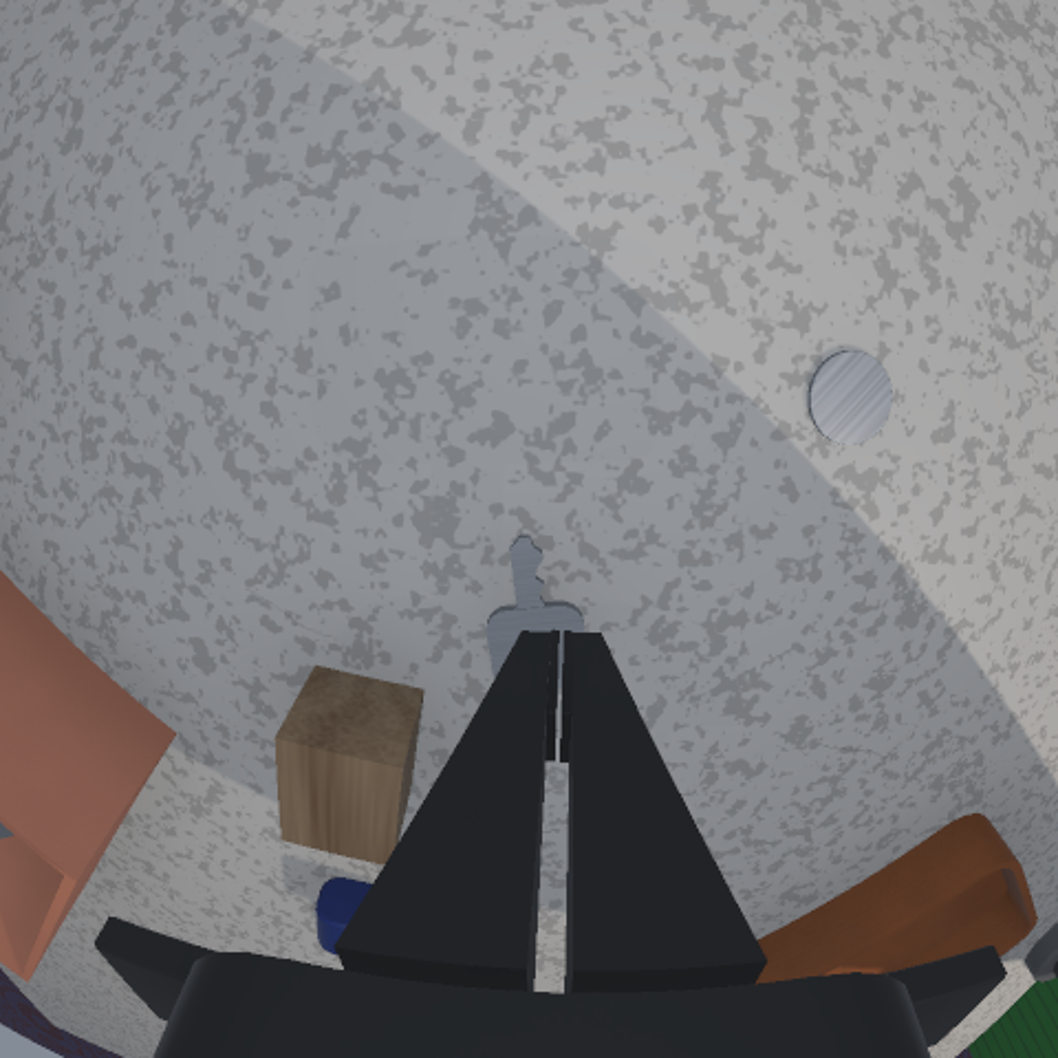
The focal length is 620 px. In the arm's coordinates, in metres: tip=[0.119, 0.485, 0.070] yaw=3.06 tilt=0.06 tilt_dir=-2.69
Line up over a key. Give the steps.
Key: pixel (527, 609)
Going straight down, the gripper lands at: (558, 615)
Offset right in the image ≈ -0.008 m
Offset up in the image ≈ 0.001 m
Image right, in the arm's axes = (cos(yaw), sin(yaw)) = (cos(3.06), sin(3.06)) = (-0.997, 0.082)
Image up, in the arm's axes = (-sin(yaw), cos(yaw)) = (-0.082, -0.997)
Move = offset right · image right + offset up · image up = -0.008 · (-0.997, 0.082) + 0.001 · (-0.082, -0.997) = (0.008, -0.002) m
Goal = tip + move = (0.119, 0.485) + (0.008, -0.002) = (0.127, 0.483) m
Length of the move = √(0.008² + (-0.002)²) = 0.008 m
Lined up already (within 0.02 m)? 0.008 < 0.02, so yes
